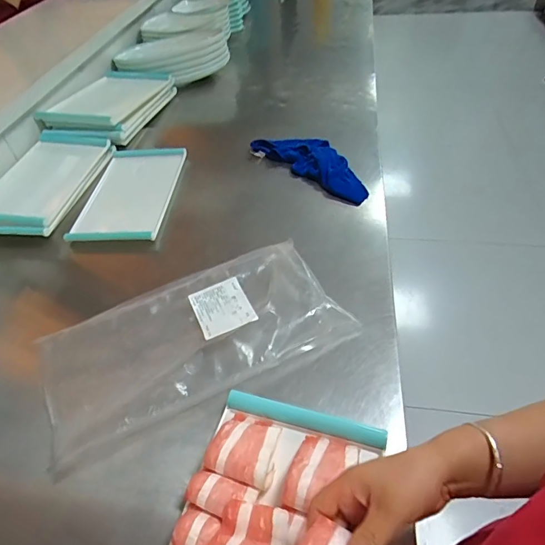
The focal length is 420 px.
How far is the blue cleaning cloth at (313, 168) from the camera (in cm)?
88.3
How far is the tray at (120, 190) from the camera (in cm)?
85.4
